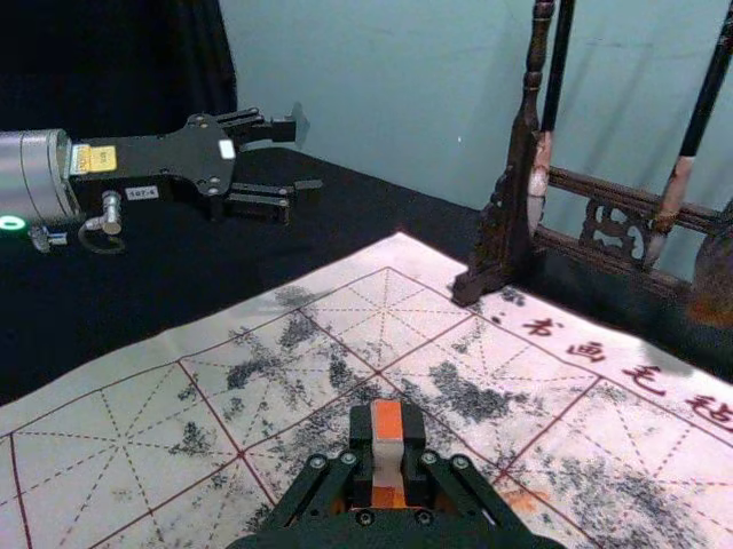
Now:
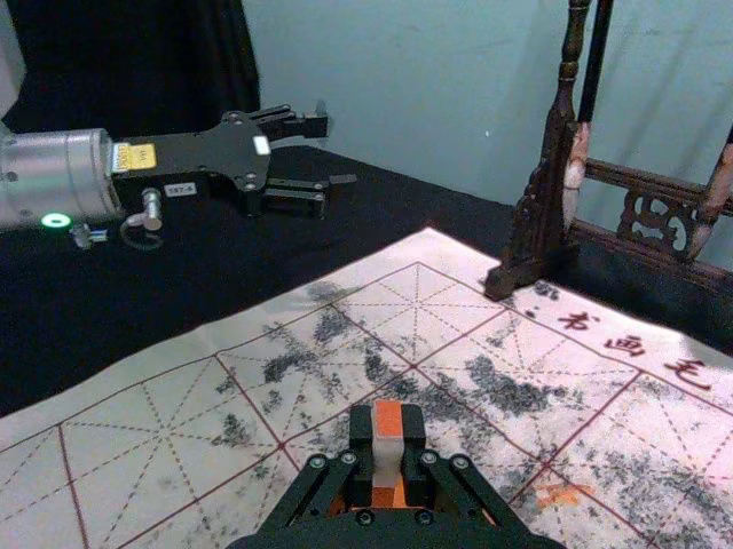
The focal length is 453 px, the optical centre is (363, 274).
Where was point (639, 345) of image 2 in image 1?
[600, 351]
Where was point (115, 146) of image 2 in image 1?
[74, 148]
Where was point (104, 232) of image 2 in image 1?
[64, 235]
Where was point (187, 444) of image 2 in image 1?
[144, 453]
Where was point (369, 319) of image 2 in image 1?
[336, 325]
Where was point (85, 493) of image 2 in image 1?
[34, 506]
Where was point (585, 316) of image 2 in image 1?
[550, 322]
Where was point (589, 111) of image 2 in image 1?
[551, 121]
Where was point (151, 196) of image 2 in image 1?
[111, 199]
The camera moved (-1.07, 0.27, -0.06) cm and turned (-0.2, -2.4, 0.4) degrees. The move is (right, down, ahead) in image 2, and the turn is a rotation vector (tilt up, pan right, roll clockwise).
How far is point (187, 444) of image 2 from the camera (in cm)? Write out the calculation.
Match in image 1: (144, 453)
Lens distortion: small
Without the rotation = (144, 453) rotated by (0.2, 2.4, -0.4) degrees = (168, 449)
Disparity in x = 168 - 187 = -19 px
Pixels from centre = 168 - 363 = -195 px
Depth = (focal length * move right - pixels from centre * move ahead) / disparity = (453 * (-1.07) - (-195) * (-0.06)) / (-19) = (-484.71 - 11.7) / (-19) = -496.41 / (-19) = 26.1 cm
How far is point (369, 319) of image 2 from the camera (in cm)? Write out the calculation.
Match in image 1: (336, 325)
Lens distortion: small
Without the rotation = (336, 325) rotated by (0.2, 2.4, -0.4) degrees = (355, 323)
Disparity in x = 355 - 369 = -14 px
Pixels from centre = 355 - 363 = -8 px
Depth = (focal length * move right - pixels from centre * move ahead) / disparity = (453 * (-1.07) - (-8) * (-0.06)) / (-14) = (-484.71 - 0.48) / (-14) = -485.19 / (-14) = 34.7 cm
